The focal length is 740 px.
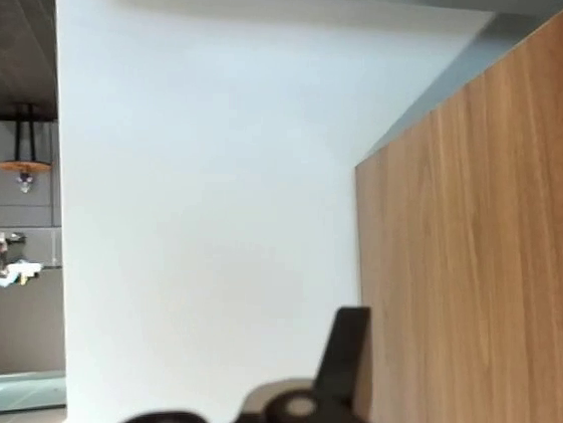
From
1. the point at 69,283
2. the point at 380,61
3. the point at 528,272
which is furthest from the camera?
the point at 380,61

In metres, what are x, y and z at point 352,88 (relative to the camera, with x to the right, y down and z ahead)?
(0.083, -0.141, 0.856)

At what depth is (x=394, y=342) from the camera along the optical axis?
69.1 cm

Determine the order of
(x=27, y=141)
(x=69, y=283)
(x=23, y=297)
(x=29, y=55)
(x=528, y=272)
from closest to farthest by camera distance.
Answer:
(x=528, y=272) < (x=69, y=283) < (x=29, y=55) < (x=27, y=141) < (x=23, y=297)

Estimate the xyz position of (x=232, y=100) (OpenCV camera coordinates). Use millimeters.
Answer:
(-51, -121, 844)

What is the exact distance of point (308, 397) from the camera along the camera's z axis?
0.117 metres

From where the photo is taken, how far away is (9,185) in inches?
223.68

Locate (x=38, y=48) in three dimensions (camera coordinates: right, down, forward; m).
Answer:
(-1.293, -0.884, 4.432)

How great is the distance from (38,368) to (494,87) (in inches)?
278.80

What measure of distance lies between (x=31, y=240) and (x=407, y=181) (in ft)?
20.315

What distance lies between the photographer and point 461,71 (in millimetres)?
869

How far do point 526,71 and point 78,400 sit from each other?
57.7cm

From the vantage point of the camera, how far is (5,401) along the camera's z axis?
22.969ft

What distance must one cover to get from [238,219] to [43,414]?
634.9 cm

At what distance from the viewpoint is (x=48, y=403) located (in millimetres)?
6986

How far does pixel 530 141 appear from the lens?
41.5 centimetres

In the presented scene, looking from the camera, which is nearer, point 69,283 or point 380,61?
point 69,283

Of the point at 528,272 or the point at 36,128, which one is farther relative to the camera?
the point at 36,128

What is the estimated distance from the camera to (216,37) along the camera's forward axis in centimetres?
85.2

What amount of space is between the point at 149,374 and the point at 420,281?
1.091 feet

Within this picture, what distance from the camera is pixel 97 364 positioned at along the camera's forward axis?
798mm

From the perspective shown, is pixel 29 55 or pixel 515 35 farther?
pixel 29 55

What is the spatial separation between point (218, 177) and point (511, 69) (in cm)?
44.7
